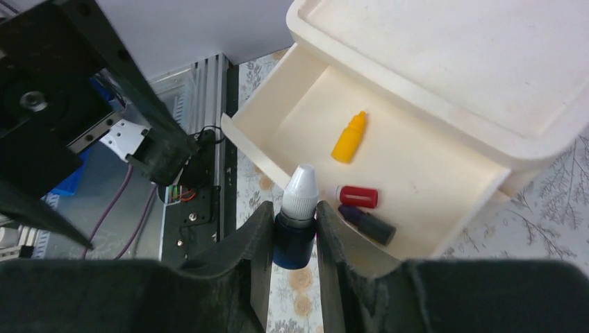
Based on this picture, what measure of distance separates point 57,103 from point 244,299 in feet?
0.769

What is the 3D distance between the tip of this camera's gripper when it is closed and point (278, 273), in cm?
36.4

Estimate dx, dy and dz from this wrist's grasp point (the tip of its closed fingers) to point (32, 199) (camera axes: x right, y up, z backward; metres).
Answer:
(-0.160, 0.000, -0.031)

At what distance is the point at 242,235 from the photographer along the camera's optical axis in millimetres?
97

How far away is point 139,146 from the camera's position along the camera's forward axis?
0.470m

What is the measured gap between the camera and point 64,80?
206 millimetres

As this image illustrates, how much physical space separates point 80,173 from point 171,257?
15.13 inches

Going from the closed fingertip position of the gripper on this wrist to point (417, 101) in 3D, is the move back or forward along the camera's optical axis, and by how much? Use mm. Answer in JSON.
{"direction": "forward", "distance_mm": 84}

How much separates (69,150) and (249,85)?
1.506 ft

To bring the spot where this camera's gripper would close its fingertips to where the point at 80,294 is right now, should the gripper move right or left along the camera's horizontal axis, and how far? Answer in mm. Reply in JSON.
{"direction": "left", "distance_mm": 22}

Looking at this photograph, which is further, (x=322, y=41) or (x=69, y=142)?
(x=322, y=41)

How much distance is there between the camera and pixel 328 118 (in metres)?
0.358

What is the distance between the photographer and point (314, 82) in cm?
38.1

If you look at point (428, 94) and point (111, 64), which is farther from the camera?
point (428, 94)

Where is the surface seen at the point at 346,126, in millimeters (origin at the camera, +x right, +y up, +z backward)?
(56, 50, -346)

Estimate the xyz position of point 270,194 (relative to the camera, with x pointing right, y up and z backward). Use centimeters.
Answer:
(-4.8, -4.4, -53.7)

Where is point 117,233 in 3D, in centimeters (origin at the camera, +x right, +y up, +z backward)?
(-37.9, -13.4, -62.6)

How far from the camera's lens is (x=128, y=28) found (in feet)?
2.072

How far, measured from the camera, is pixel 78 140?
235 mm

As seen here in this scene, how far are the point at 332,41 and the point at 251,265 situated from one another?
0.853ft

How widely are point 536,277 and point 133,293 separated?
44 mm

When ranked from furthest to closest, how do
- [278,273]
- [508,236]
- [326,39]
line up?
[278,273]
[508,236]
[326,39]

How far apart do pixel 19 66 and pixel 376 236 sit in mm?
291

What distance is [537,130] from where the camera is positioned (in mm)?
203

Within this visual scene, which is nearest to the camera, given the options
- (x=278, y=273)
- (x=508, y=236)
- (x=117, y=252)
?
(x=508, y=236)

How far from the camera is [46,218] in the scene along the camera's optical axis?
180 millimetres

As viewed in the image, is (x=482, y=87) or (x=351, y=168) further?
(x=351, y=168)
